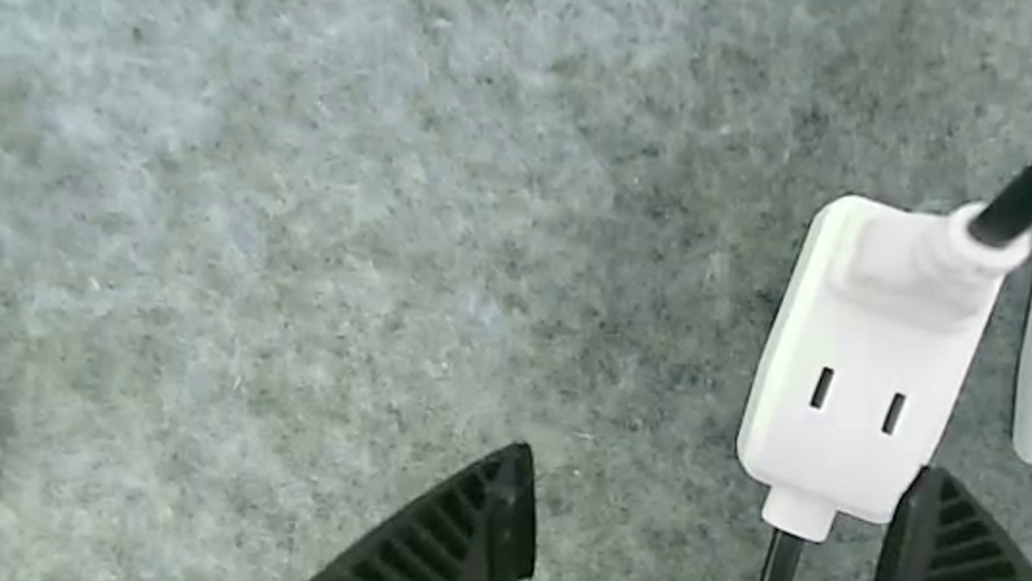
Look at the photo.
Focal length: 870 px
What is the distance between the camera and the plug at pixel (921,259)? Depth: 11.8 cm.
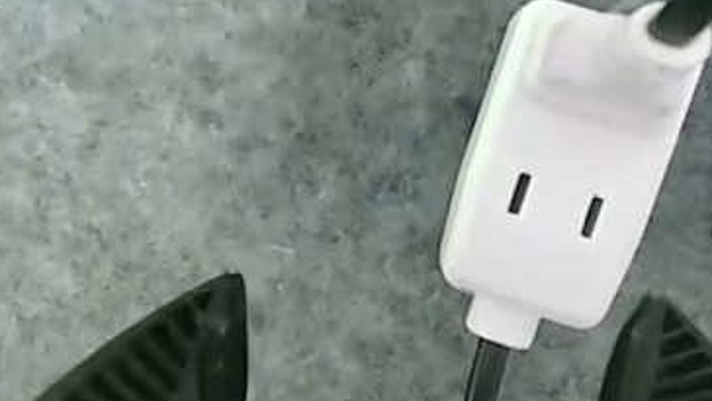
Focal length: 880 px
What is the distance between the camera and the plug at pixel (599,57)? Depth: 12.3 cm.
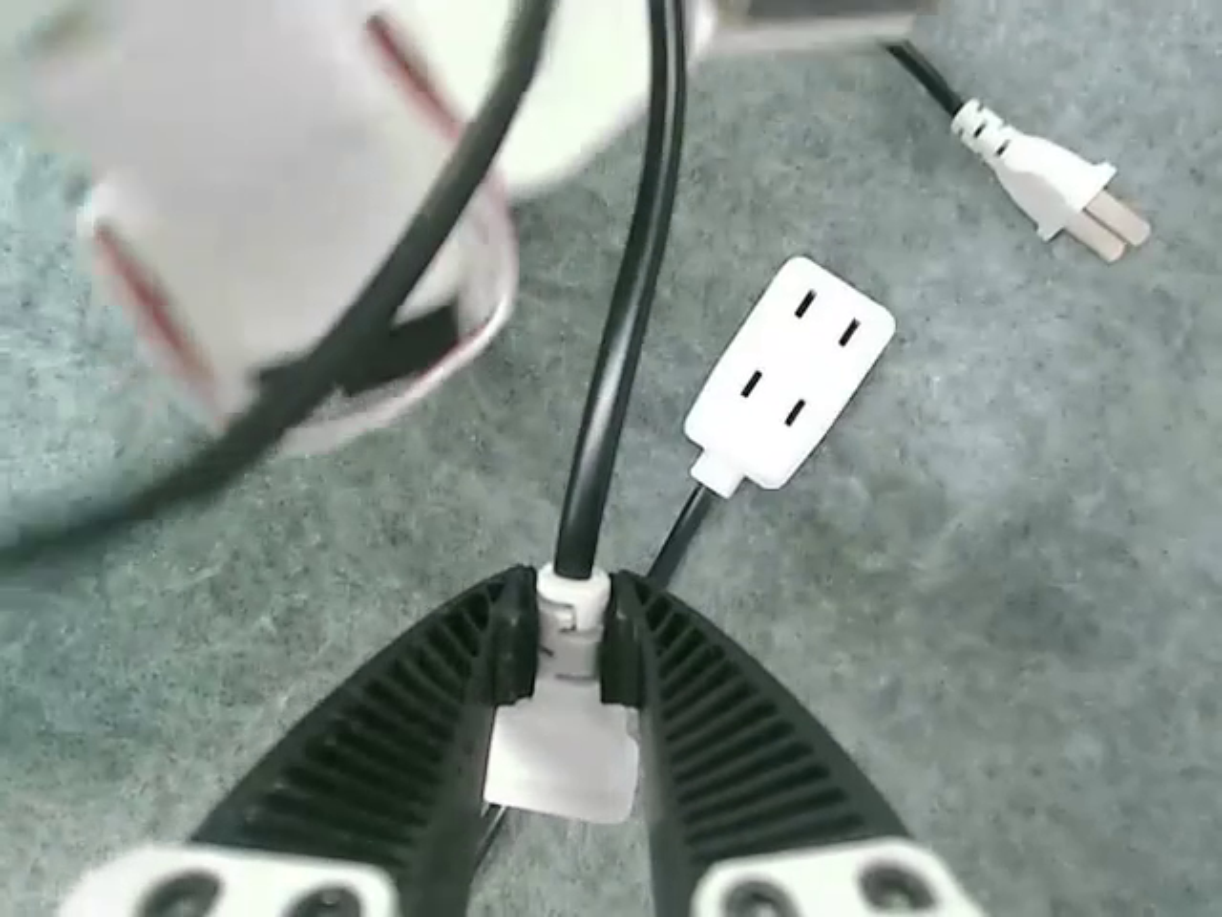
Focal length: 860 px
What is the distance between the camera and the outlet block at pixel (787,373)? Depth: 19.9 cm.
